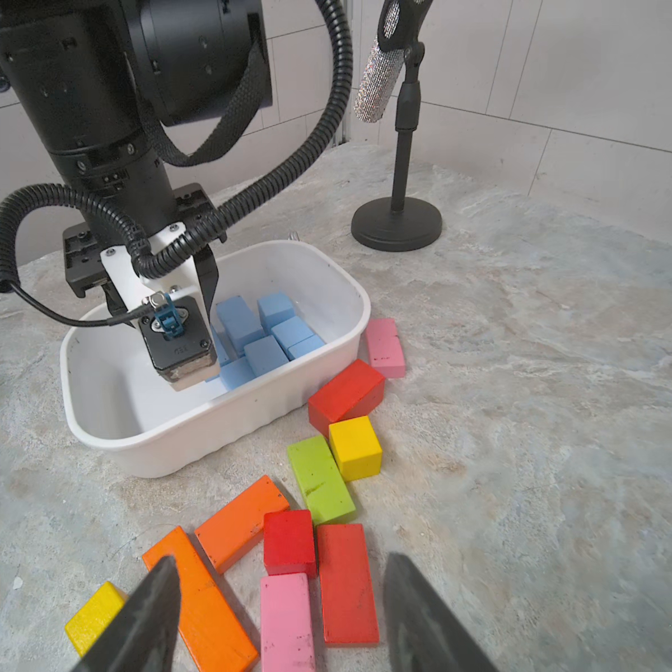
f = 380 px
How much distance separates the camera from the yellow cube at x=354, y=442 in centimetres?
27

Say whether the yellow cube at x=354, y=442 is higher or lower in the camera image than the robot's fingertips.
higher

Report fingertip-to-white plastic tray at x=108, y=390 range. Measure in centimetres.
30

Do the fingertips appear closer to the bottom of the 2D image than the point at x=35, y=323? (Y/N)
Y

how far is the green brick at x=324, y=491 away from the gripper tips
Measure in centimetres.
17

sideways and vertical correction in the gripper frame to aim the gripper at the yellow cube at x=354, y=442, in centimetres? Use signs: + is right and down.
[5, 8]

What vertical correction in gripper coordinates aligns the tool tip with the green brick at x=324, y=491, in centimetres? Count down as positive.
11

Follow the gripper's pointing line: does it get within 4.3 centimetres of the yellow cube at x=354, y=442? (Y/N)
N

